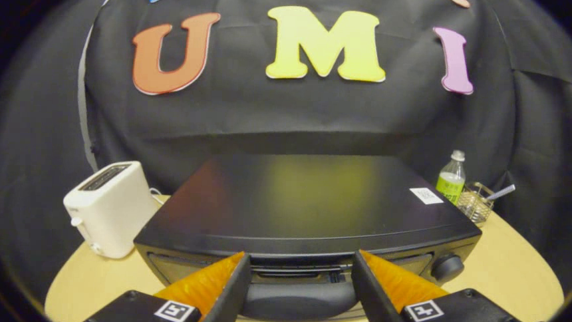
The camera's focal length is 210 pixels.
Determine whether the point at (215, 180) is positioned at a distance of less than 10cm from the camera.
no
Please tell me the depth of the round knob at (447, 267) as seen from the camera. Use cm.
12.7cm
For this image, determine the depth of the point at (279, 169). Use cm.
27.8cm
